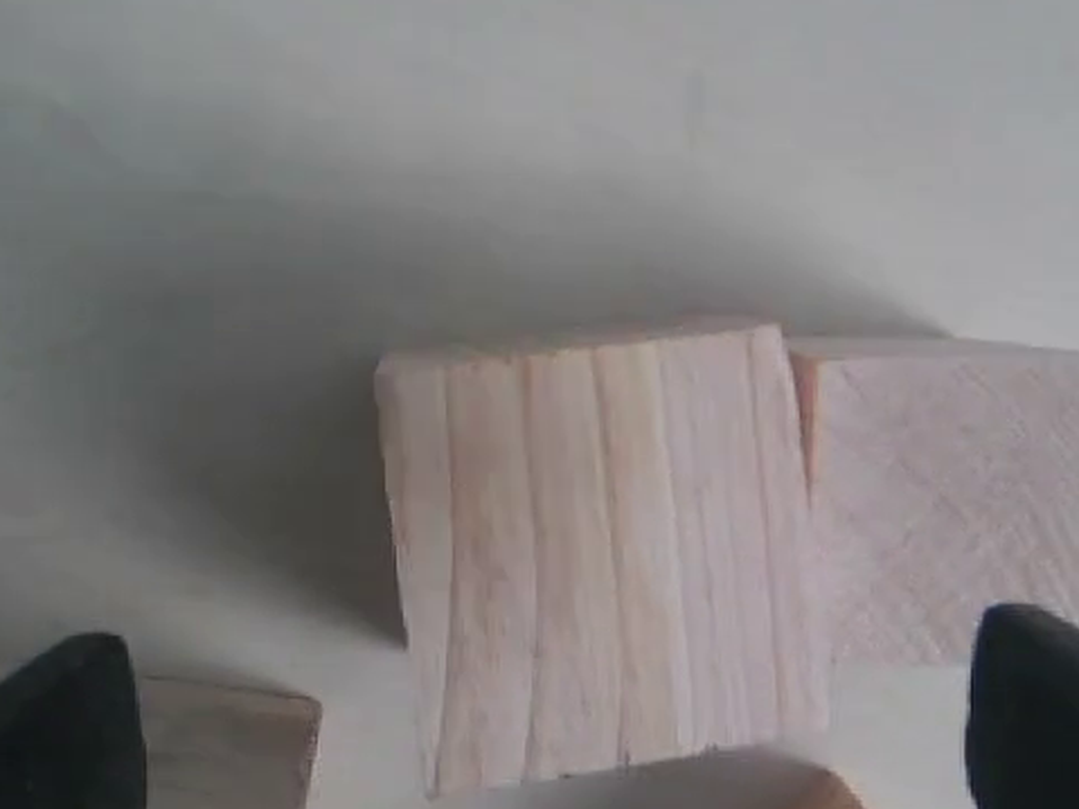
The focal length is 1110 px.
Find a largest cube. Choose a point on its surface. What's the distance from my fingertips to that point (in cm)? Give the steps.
Where the fingertips would meet: at (549, 704), depth ≈ 12.0 cm
Largest cube: at (595, 494), depth ≈ 15.5 cm
Forward = object depth − fingertip depth = 15.5 − 12.0 = 3.5 cm
Right of the fingertips ≈ 0.7 cm
Down from the fingertips ≈ -1.9 cm
Distance = √(forward² + right² + down²) = √(3.5² + 0.7² + (-1.9)²) = 4.0 cm
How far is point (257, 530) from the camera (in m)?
0.210
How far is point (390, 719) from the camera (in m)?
0.216
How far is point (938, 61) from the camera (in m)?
0.217
